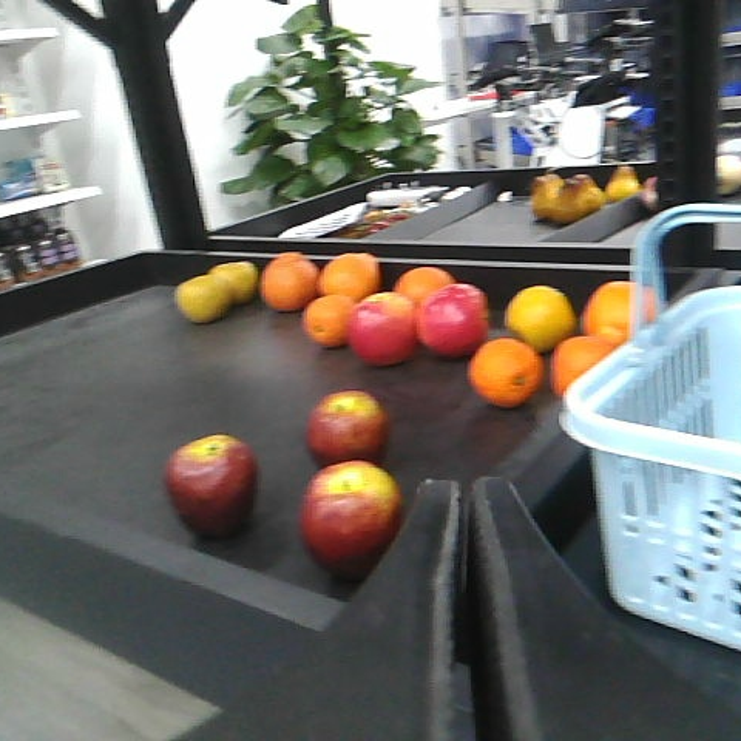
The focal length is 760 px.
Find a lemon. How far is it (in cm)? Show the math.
Position in the image: (204, 300)
Opposite edges: (177, 307), (230, 290)
Span in the image = sqrt((230 - 177)^2 + (307 - 290)^2) = 56 px
Physical span: about 8.9 cm
Distance = focal length * physical span / span in the image = 760 * 8.9 / 56 = 120.8 cm
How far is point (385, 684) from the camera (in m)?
0.066
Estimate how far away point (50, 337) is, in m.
1.315
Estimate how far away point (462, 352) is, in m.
0.972
